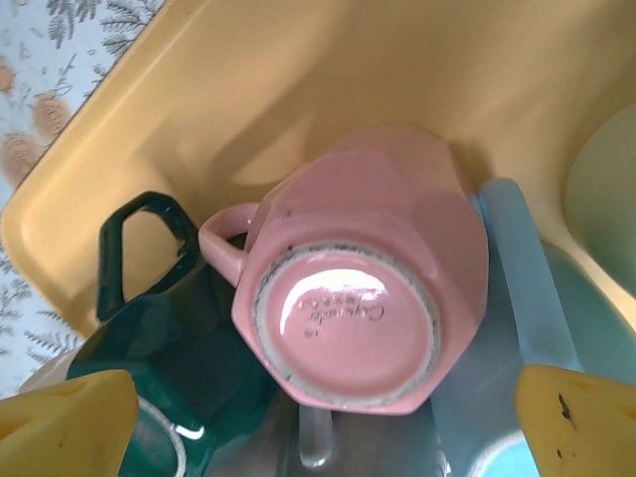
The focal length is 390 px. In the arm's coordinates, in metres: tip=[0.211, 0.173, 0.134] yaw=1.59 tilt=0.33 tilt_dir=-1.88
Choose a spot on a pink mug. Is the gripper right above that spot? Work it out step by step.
Pink mug: pixel (359, 287)
Where the gripper would land: (333, 368)
Error right in the image ~ 0.006 m
Error up in the image ~ 0.024 m
Image right, in the arm's axes = (cos(yaw), sin(yaw)) = (cos(1.59), sin(1.59)) = (-0.019, 1.000)
Image up, in the arm's axes = (-sin(yaw), cos(yaw)) = (-1.000, -0.019)
Move = error right * image right + error up * image up = 0.006 * (-0.019, 1.000) + 0.024 * (-1.000, -0.019) = (-0.024, 0.006) m
Target = tip + move = (0.211, 0.173) + (-0.024, 0.006) = (0.187, 0.179) m
Length of the move = sqrt((-0.024)**2 + 0.006**2) = 0.025 m
Lined up (within 0.02 m)? 0.025 >= 0.02, so no
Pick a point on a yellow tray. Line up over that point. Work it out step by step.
Yellow tray: pixel (299, 79)
Where the gripper would land: (333, 368)
Error right in the image ~ -0.047 m
Error up in the image ~ 0.076 m
Image right, in the arm's axes = (cos(yaw), sin(yaw)) = (cos(1.59), sin(1.59)) = (-0.019, 1.000)
Image up, in the arm's axes = (-sin(yaw), cos(yaw)) = (-1.000, -0.019)
Move = error right * image right + error up * image up = -0.047 * (-0.019, 1.000) + 0.076 * (-1.000, -0.019) = (-0.075, -0.048) m
Target = tip + move = (0.211, 0.173) + (-0.075, -0.048) = (0.136, 0.125) m
Length of the move = sqrt((-0.075)**2 + (-0.048)**2) = 0.089 m
Lined up before the move (within 0.02 m)? 0.089 >= 0.02, so no
